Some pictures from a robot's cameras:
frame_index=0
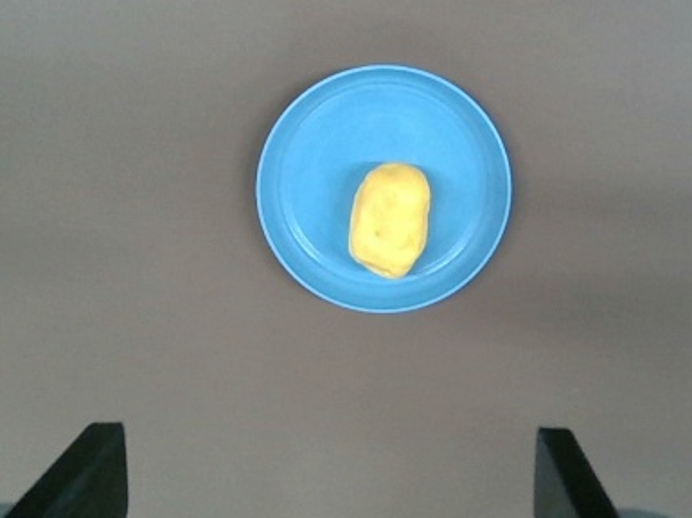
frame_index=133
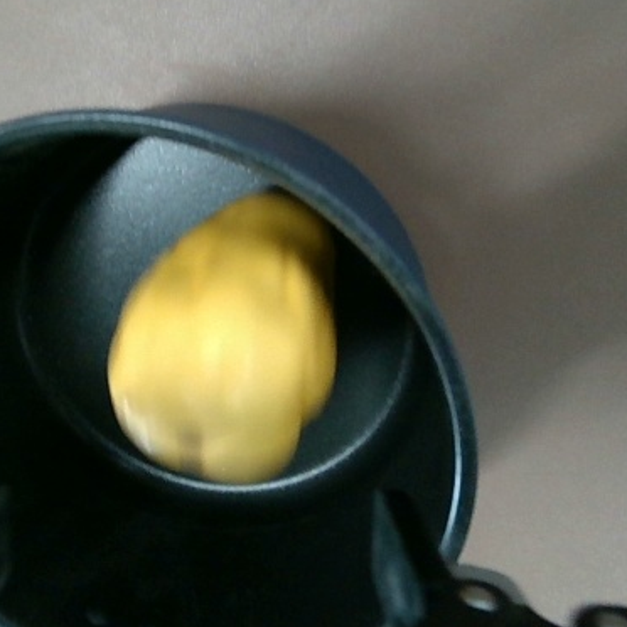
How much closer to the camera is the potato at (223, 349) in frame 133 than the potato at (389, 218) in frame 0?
35.6 cm

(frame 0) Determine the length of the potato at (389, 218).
8.4 cm

